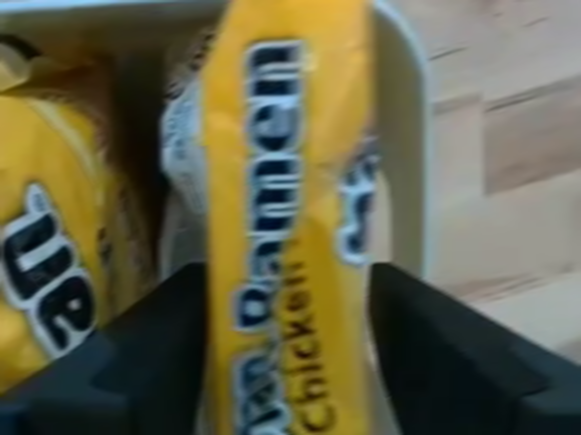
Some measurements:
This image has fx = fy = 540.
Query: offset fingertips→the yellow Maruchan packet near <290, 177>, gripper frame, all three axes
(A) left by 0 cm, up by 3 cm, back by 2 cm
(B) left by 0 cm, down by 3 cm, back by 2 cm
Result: (A)
